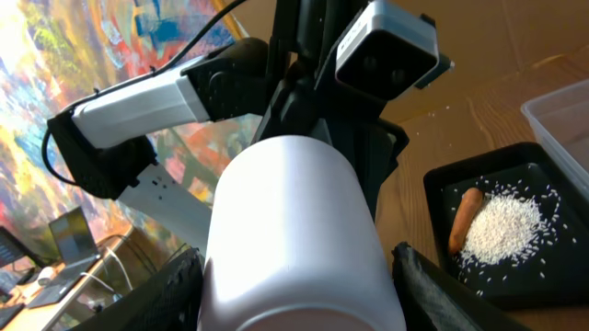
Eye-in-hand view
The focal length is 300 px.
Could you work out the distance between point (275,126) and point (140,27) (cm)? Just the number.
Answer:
105.8
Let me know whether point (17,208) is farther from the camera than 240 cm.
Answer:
Nope.
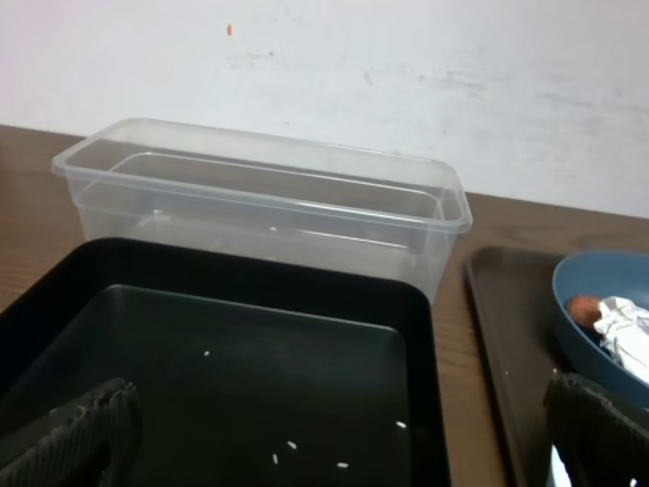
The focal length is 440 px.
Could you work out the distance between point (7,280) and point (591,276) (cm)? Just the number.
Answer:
51.4
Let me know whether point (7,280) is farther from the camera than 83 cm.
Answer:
Nope.
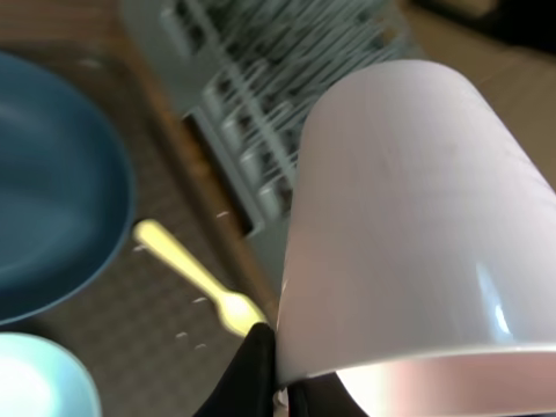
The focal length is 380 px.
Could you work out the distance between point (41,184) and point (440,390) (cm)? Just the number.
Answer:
32.2
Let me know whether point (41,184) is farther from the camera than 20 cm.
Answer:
Yep.
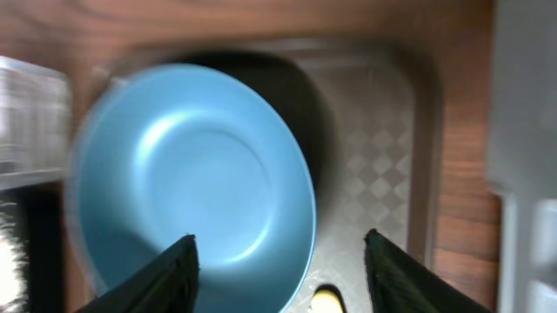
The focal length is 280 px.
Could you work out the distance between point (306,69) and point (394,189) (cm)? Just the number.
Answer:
11.0
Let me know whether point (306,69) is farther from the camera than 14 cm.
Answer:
Yep.
